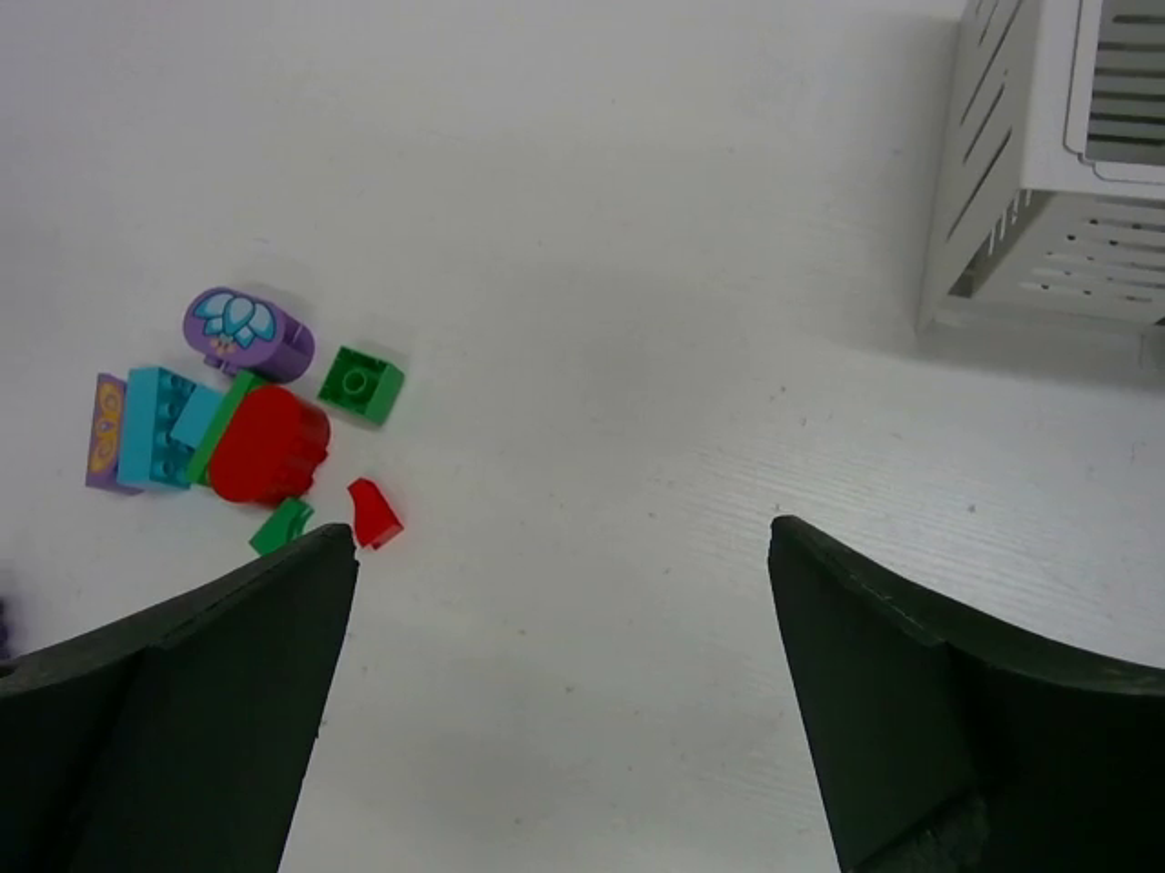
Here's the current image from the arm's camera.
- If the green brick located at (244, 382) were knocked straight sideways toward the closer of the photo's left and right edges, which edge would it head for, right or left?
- Left.
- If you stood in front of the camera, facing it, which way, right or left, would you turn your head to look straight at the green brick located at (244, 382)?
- Right.
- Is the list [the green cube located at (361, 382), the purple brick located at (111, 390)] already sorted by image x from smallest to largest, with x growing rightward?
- No.
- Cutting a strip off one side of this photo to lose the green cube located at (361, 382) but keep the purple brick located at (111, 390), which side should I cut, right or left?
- Right.
